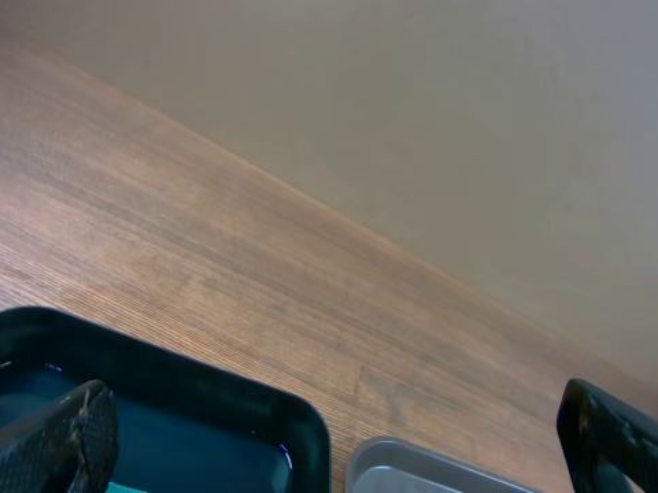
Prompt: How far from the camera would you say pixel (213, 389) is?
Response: 10 inches

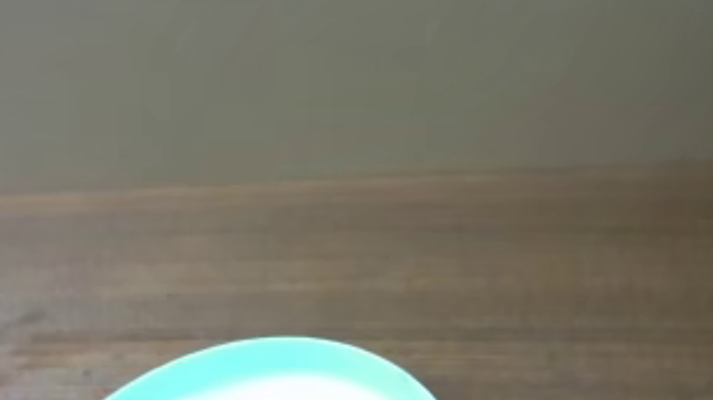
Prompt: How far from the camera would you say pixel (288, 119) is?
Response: 25 inches

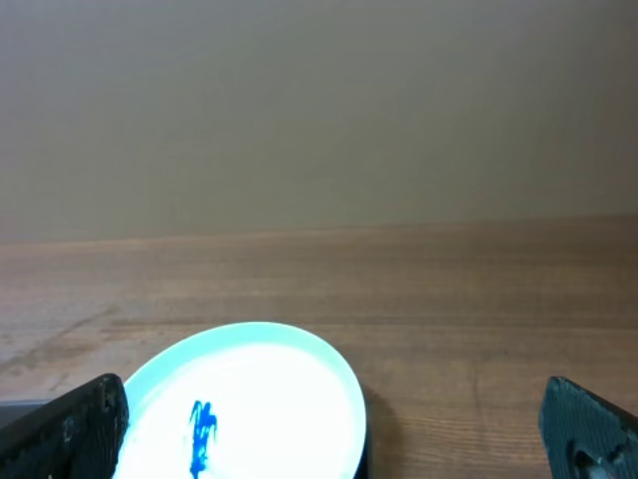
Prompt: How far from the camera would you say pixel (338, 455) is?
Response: 11 inches

